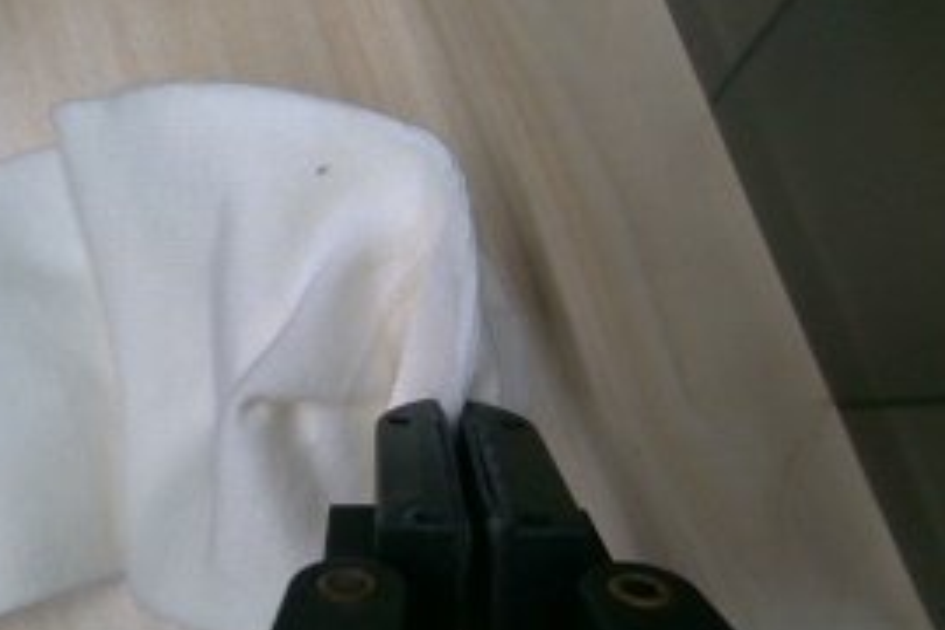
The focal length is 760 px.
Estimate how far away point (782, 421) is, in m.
0.136
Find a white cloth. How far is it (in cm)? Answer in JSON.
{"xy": [99, 341], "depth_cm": 12.8}
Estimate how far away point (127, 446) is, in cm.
12.5
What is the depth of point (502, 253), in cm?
14.1
